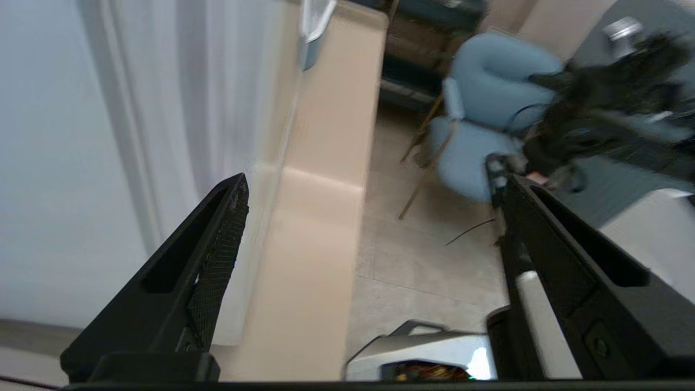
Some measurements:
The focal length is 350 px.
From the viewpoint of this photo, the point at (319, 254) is 38.5 cm away.
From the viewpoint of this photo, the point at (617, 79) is 52.3 cm away.
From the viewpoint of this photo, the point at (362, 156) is 51.5 cm away.
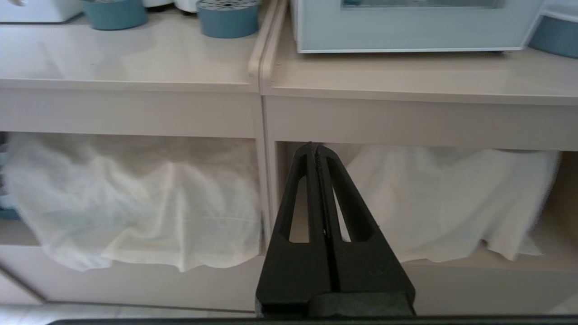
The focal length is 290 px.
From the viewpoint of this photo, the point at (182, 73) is 45.1 cm away.
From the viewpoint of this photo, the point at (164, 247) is 75.9 cm away.
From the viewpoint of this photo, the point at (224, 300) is 95.7 cm away.
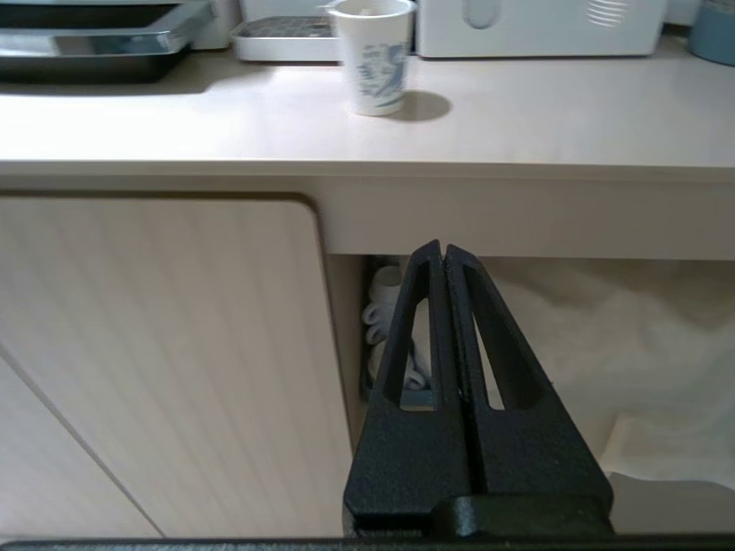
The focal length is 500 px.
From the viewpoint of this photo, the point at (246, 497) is 85.0 cm away.
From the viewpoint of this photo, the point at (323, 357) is 58.0 cm away.
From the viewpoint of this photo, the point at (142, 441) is 75.0 cm away.
